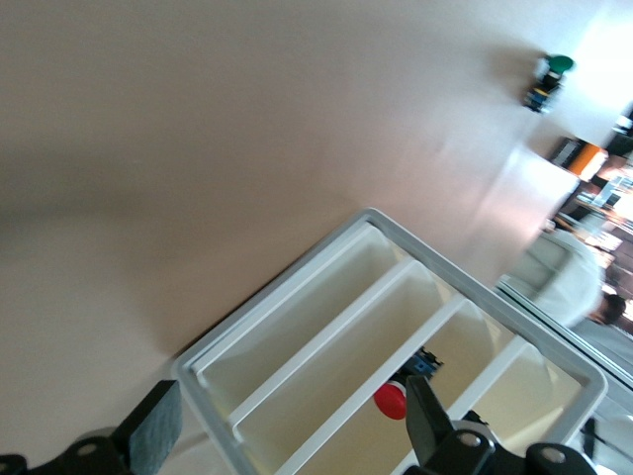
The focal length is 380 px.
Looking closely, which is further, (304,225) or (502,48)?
(502,48)

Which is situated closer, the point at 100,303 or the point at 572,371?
the point at 100,303

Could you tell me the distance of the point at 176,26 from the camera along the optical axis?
0.210 meters

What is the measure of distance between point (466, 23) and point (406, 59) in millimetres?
86

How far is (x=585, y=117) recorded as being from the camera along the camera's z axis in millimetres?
871

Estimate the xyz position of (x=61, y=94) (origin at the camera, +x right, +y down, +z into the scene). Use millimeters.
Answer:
(-132, -75, 194)

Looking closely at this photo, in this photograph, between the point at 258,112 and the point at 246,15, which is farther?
the point at 258,112

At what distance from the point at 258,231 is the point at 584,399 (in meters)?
0.333

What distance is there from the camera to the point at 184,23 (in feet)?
0.694

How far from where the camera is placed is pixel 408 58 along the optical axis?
35.1 cm

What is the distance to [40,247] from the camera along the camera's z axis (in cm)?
23.4

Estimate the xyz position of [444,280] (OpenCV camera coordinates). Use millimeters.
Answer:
(133, 41, 406)

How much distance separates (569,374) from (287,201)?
1.017ft

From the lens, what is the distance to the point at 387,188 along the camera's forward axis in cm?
46.8

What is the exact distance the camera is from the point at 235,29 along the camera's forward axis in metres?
0.232

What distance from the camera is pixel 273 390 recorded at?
357 mm

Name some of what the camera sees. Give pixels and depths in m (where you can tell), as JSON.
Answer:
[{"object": "drawer", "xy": [298, 312]}, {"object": "red-capped button", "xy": [391, 401], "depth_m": 0.357}]

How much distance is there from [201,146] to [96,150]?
0.217ft
